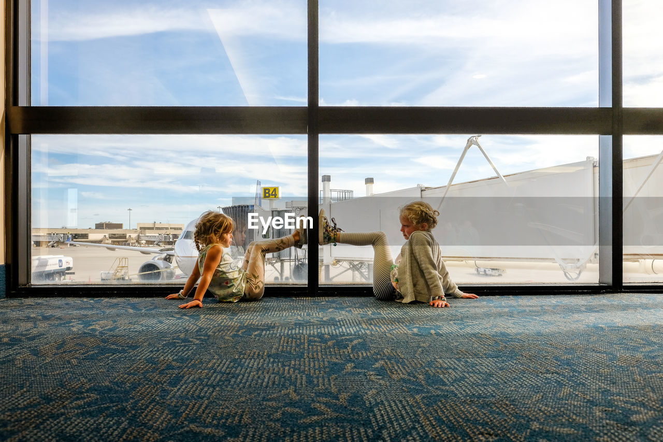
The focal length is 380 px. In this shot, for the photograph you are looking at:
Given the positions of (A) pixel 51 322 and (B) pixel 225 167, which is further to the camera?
(B) pixel 225 167

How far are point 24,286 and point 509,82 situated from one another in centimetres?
453

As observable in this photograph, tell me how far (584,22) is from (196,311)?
4009 mm

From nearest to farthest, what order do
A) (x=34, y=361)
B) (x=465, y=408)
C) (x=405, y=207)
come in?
(x=465, y=408) < (x=34, y=361) < (x=405, y=207)

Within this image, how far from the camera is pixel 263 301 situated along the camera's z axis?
2.90 metres

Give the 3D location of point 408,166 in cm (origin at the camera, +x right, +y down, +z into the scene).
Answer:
(70, -49, 341)

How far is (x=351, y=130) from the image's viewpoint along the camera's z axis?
3.13 m

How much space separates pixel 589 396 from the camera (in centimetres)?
113

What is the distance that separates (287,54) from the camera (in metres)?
3.27

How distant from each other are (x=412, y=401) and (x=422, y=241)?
1.82 m

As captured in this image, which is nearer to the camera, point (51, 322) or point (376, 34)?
point (51, 322)

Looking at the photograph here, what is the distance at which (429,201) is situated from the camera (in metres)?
3.39

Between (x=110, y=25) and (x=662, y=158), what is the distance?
4998 millimetres

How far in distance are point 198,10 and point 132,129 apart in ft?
3.83

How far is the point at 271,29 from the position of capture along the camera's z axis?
326 centimetres

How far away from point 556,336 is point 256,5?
3.31 m

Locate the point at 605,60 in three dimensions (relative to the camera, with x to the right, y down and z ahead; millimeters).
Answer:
(2365, -1385, 3234)

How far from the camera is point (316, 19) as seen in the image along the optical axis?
10.3ft

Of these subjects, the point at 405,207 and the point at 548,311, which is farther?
the point at 405,207

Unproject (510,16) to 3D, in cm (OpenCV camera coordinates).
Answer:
(157, -179, 328)

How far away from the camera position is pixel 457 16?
3285 mm

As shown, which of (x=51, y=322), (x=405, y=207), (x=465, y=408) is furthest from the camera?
(x=405, y=207)

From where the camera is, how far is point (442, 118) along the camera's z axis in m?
3.14
